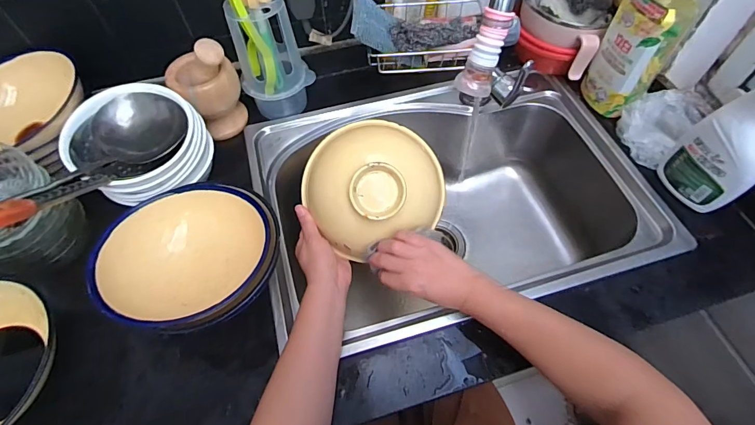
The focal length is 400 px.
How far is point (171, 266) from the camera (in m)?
0.431
